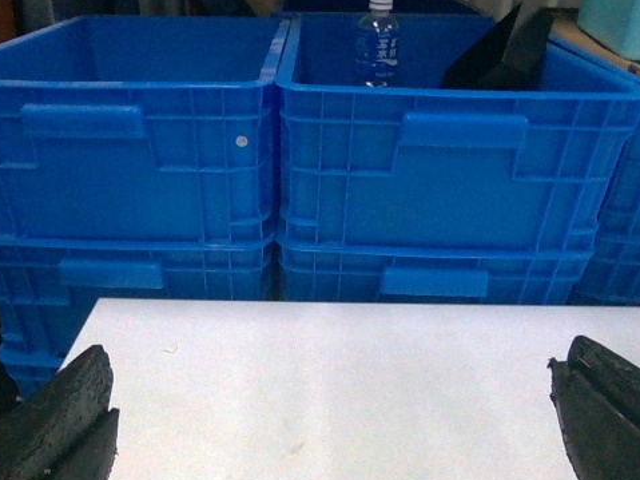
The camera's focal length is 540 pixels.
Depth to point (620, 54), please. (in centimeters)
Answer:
approx. 58.6 cm
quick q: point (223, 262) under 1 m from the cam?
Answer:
yep
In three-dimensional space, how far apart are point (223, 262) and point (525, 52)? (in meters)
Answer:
approx. 0.420 m
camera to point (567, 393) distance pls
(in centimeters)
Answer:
approx. 10.5 cm
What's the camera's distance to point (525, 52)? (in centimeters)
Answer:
approx. 63.2 cm
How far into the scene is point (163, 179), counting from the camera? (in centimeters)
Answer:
approx. 47.9 cm
